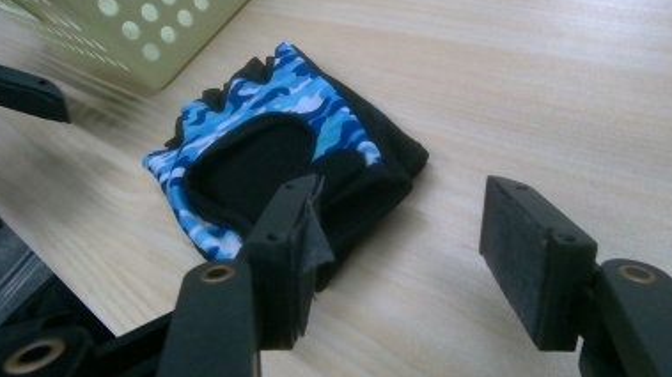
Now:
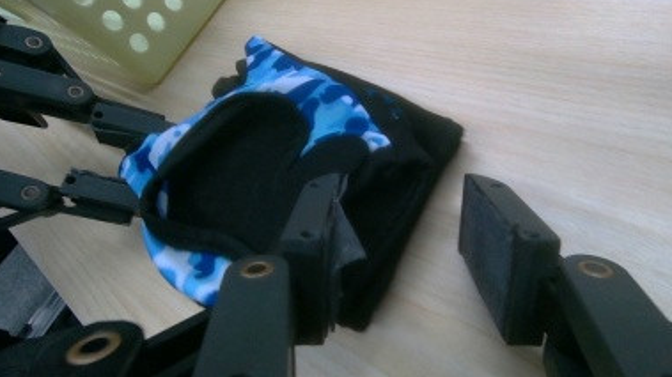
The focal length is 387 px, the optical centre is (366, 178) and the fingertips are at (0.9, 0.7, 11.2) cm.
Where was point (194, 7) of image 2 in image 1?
[202, 24]
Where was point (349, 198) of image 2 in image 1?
[339, 199]
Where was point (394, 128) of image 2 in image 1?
[381, 143]
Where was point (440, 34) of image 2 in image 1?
[422, 71]
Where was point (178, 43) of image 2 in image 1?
[184, 55]
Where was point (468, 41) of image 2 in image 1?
[444, 79]
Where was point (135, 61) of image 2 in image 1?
[145, 68]
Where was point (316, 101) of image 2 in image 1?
[320, 116]
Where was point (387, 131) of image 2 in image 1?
[377, 144]
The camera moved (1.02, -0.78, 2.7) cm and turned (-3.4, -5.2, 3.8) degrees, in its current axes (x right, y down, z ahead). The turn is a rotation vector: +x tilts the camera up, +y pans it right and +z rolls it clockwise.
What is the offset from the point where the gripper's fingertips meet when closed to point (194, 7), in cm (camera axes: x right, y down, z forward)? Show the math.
Same point in image 1: (202, 24)
Lens distortion: small
Without the rotation = (202, 24) rotated by (3.4, 5.2, -3.8) degrees = (228, 13)
Parallax in x = 228 - 194 = 34 px
Pixels from centre = 228 - 366 = -138 px
Depth = (focal length × move right - pixels from centre × move ahead) / parallax = (387 × 1.02 - (-138) × 2.7) / 34 = (394.74 - (-372.6)) / 34 = 767.34 / 34 = 22.6 cm
Right of the camera = (x - centre x) × depth / focal length = (194 - 366) × 22.6 / 387 = -10.0 cm
Down from the camera = (y - centre y) × depth / focal length = (7 - 178) × 22.6 / 387 = -10.0 cm
Offset = (right, down, depth) - fingertips = (-10.0, -10.0, 22.6) - (0.9, 0.7, 11.2) = (-10.9, -10.7, 11.4) cm
Between the fingers? no
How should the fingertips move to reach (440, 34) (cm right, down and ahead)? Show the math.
Same point in image 1: (422, 71)
Lens distortion: small, but there's too little parallax to triangulate reliably
Depth by eye ≈ 15.2 cm
Right of the camera = (x - centre x) × depth / focal length = (440 - 366) × 15.2 / 387 = 2.9 cm
Down from the camera = (y - centre y) × depth / focal length = (34 - 178) × 15.2 / 387 = -5.7 cm
Offset = (right, down, depth) - fingertips = (2.9, -5.7, 15.2) - (0.9, 0.7, 11.2) = (2.0, -6.4, 4.0) cm
Between the fingers? no
